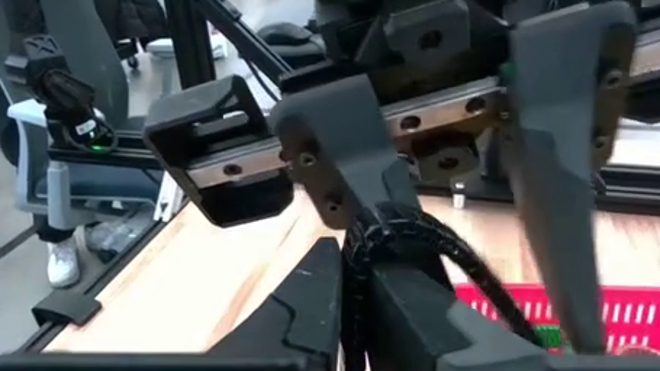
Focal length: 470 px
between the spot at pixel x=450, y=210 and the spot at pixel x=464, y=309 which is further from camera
The spot at pixel x=450, y=210.
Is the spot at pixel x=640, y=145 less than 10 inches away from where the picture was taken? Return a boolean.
False
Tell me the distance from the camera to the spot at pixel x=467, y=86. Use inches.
Around 5.5 inches.
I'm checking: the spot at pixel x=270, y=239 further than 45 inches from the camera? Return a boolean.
False
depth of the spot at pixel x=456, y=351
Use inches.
Around 2.3 inches.
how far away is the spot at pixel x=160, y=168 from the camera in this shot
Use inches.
Around 25.3 inches.
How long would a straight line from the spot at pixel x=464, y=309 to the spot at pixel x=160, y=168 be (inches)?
Around 24.6 inches.
